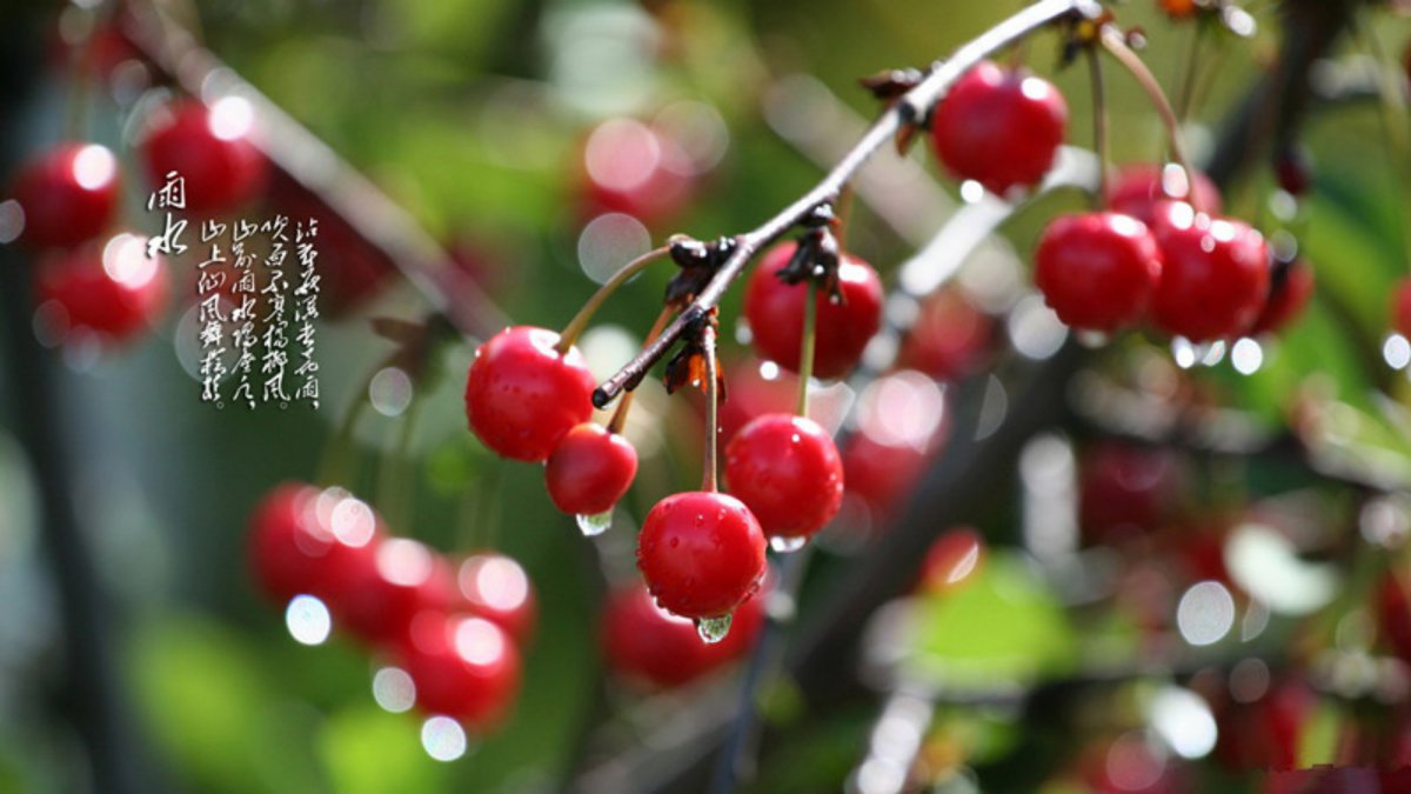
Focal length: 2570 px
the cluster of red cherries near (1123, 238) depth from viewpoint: 287 millimetres
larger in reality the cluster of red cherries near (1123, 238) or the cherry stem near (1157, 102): the cluster of red cherries
